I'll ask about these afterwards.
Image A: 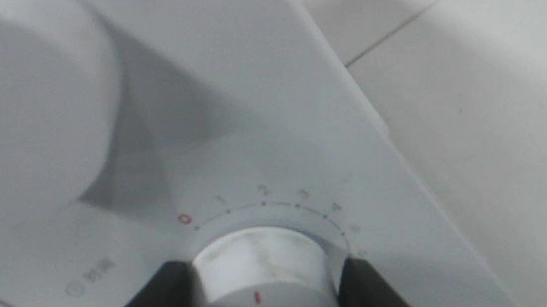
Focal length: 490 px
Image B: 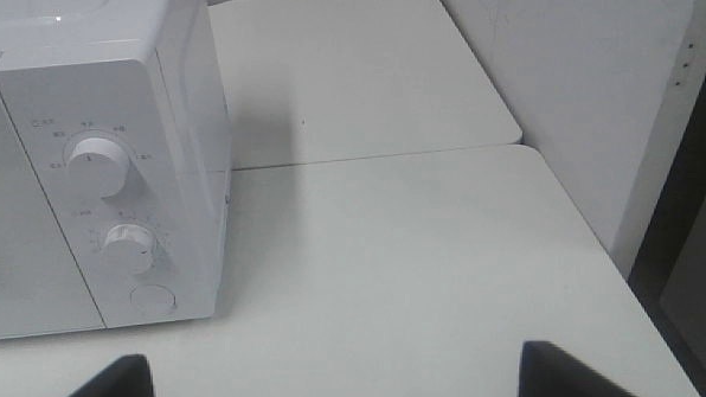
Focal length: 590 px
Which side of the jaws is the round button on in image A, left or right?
left

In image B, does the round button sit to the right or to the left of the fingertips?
left

